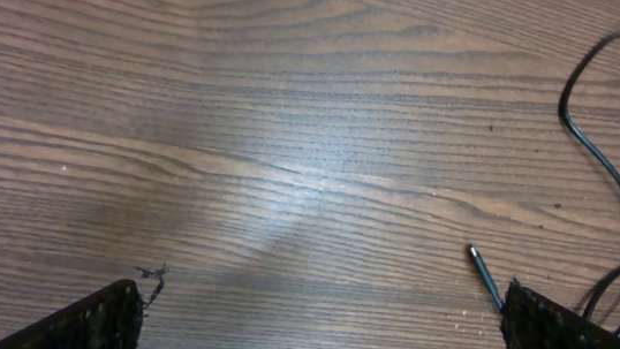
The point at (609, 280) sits 0.287 meters from the camera.
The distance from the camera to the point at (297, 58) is 0.248 meters.
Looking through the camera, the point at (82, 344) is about 0.076 meters away.
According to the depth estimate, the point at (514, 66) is 0.283 meters from the camera.
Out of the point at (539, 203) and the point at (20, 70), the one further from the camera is the point at (539, 203).
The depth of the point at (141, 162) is 0.224 meters.
